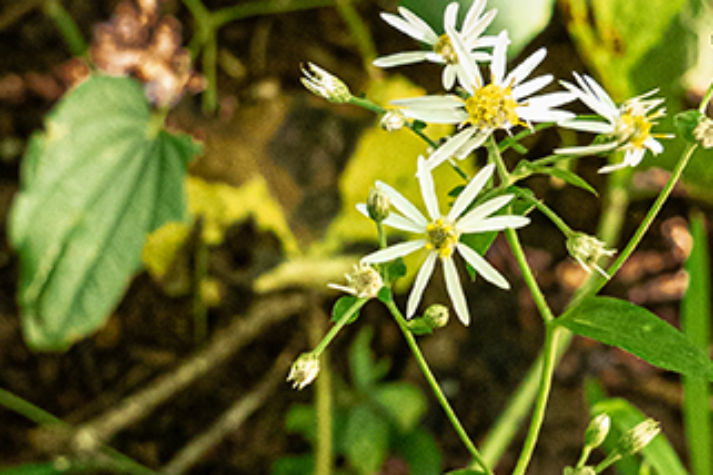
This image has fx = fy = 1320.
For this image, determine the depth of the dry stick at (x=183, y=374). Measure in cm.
Close to 28.1 centimetres.
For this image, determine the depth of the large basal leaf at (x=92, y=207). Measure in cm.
Close to 25.4 centimetres.
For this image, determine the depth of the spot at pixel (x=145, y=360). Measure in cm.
Close to 28.8 centimetres.
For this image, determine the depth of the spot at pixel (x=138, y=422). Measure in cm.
Close to 28.5 centimetres.
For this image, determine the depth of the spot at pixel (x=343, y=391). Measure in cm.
Close to 28.1 centimetres.
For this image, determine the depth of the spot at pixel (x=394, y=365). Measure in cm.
Close to 29.4 centimetres.
